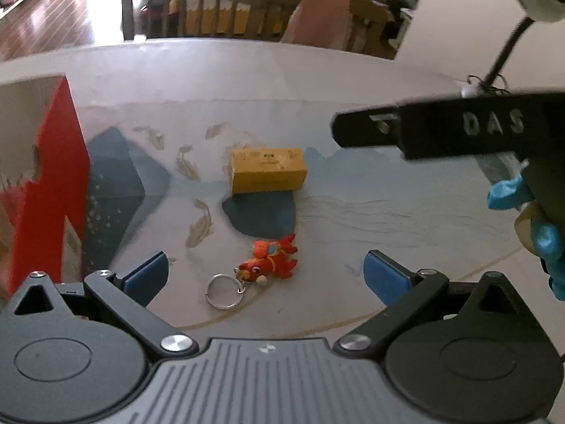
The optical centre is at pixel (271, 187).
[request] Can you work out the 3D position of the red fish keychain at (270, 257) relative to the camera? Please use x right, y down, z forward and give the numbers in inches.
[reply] (0.1, 2.5, 9.5)
